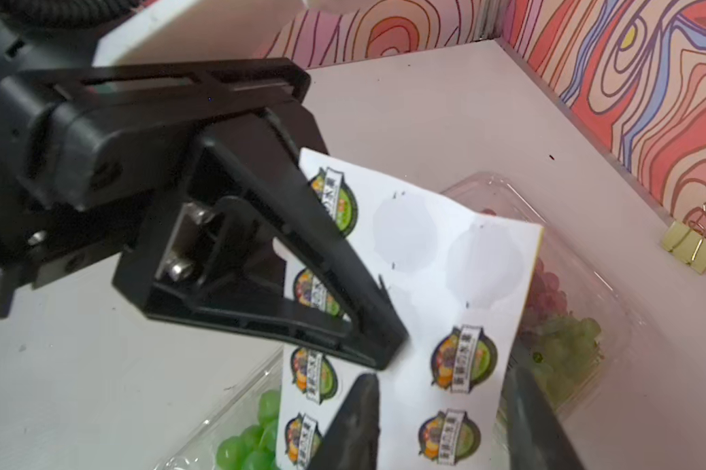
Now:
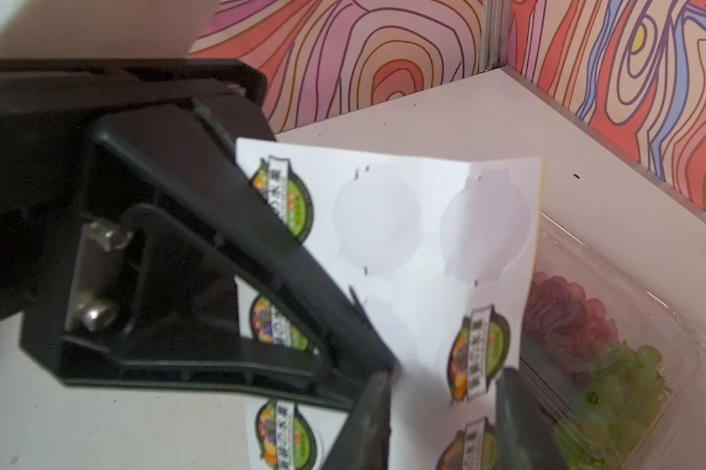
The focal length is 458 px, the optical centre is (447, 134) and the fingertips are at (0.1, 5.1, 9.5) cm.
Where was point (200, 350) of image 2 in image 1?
[255, 305]
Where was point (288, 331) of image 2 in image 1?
[324, 299]
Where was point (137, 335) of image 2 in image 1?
[206, 288]
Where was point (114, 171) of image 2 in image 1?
[213, 169]
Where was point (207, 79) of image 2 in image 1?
[269, 82]
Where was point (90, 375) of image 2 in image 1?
[169, 313]
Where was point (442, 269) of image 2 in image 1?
[444, 284]
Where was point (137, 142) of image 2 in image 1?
[233, 149]
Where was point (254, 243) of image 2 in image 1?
[312, 235]
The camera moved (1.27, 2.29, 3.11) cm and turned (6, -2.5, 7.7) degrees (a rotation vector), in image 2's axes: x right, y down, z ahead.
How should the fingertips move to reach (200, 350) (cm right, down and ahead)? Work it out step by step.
Match in image 1: (255, 305)
Lens distortion: small
Without the rotation = (255, 305) rotated by (-6, 2.5, -7.7) degrees = (298, 383)
Disparity in x = 298 - 200 = 98 px
Pixels from centre = 298 - 447 = -149 px
Depth = (focal length * move right - pixels from centre * move ahead) / disparity = (458 * 1.27 - (-149) * 3.11) / 98 = (581.66 - (-463.39)) / 98 = 1045.05 / 98 = 10.7 cm
Right of the camera ≈ -5.8 cm
Down from the camera ≈ 4.7 cm
Offset = (right, down, depth) - fingertips = (-5.8, 4.7, 10.7) - (0.1, 5.1, 9.5) = (-5.9, -0.4, 1.2) cm
Between the fingers? no
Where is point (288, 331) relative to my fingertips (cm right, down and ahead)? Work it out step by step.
Match in image 1: (324, 299)
Lens distortion: small
Without the rotation = (324, 299) rotated by (-6, 2.5, -7.7) degrees = (367, 368)
Disparity in x = 367 - 288 = 79 px
Pixels from centre = 367 - 447 = -80 px
Depth = (focal length * move right - pixels from centre * move ahead) / disparity = (458 * 1.27 - (-80) * 3.11) / 79 = (581.66 - (-248.8)) / 79 = 830.46 / 79 = 10.5 cm
Right of the camera ≈ -3.6 cm
Down from the camera ≈ 4.2 cm
Offset = (right, down, depth) - fingertips = (-3.6, 4.2, 10.5) - (0.1, 5.1, 9.5) = (-3.7, -0.9, 1.0) cm
Between the fingers? maybe
